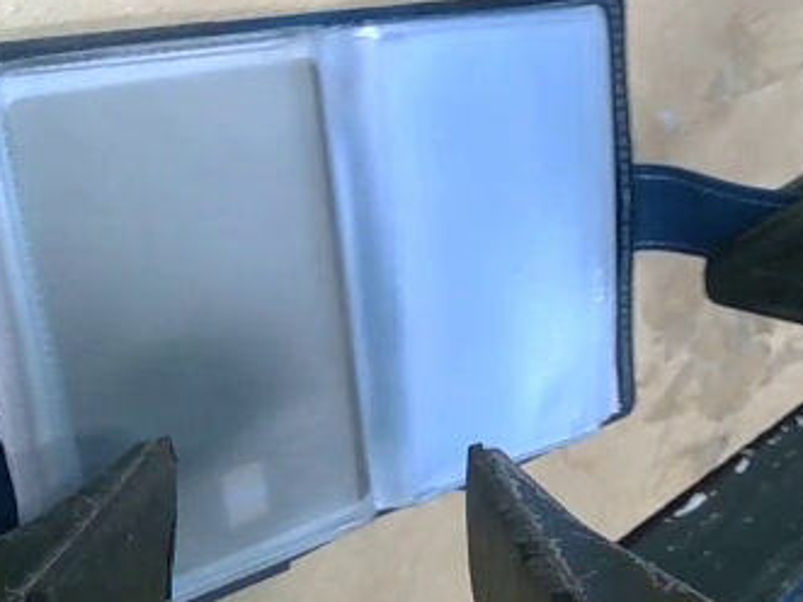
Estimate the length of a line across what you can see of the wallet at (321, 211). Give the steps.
Actual size ≈ 9.7 cm
Endpoints: (302, 14), (353, 526)
Apparent size = √((353 − 302)² + (526 − 14)²) = 515 px
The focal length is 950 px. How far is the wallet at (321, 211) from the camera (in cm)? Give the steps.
Depth = focal length × actual size ÷ apparent size = 950 × 9.7 ÷ 515 = 17.9 cm
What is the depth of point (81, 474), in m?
0.151
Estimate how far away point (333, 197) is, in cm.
17.0
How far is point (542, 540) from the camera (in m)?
0.102
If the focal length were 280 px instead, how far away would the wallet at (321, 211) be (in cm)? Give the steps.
Depth = focal length × actual size ÷ apparent size = 280 × 9.7 ÷ 515 = 5.3 cm
